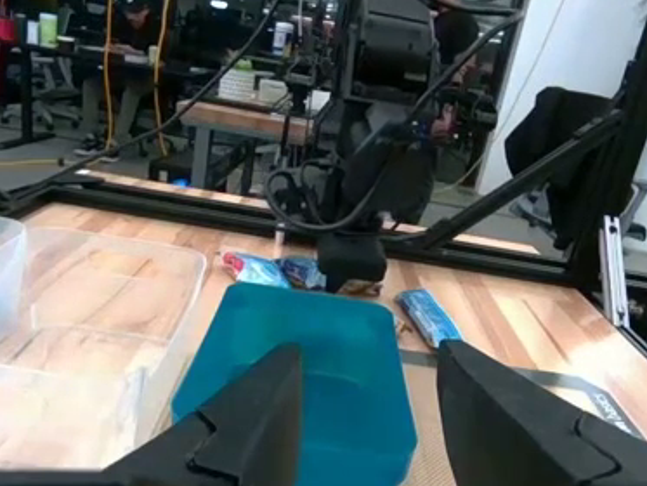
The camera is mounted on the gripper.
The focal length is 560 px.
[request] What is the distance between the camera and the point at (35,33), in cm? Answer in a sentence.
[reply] The z-distance from the camera to the point at (35,33) is 346.8 centimeters.
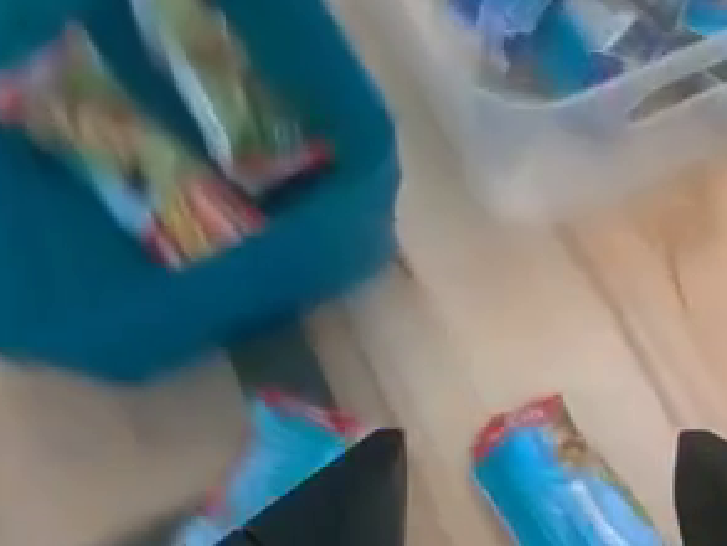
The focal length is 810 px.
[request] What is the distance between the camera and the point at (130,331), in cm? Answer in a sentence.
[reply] The z-distance from the camera to the point at (130,331) is 23.0 centimeters.
